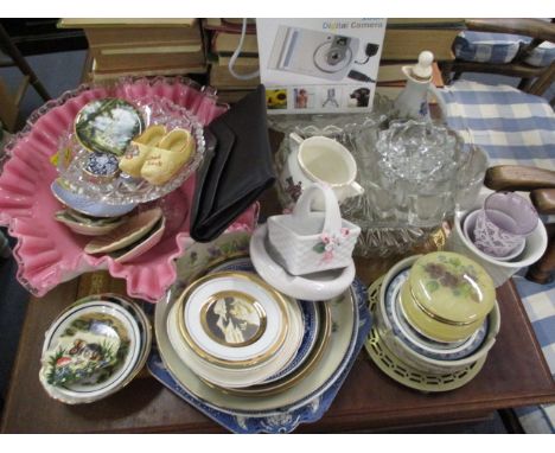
Estimate the physical length of the black wallet from the picture. Report lengths in cm. Return JSON.
Answer: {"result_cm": 21.3}
Length of the glass dish with ruffled edge at (123,180) (longest side) in cm? Return JSON.
Answer: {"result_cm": 20.2}
How wide is the gold-rimmed dish at (233,319) from the gripper's point of view in cm? Return JSON.
Answer: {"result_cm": 14.4}
Not the length, the width: how wide is the blue and white plate at (285,401) in cm? Return JSON.
Answer: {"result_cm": 24.2}
